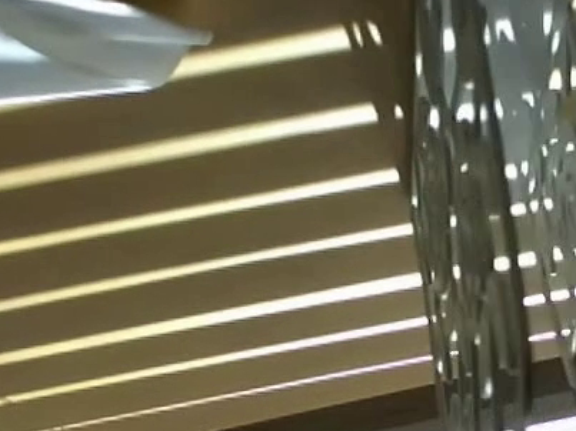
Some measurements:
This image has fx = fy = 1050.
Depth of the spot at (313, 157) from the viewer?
33.9 cm
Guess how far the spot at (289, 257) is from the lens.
38.1 cm
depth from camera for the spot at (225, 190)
35.0 cm
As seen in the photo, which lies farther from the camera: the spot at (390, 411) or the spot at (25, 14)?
the spot at (390, 411)
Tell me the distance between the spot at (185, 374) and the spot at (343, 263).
9.4 cm
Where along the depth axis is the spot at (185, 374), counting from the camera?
43.8 cm
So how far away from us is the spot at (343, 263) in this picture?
38.3 cm
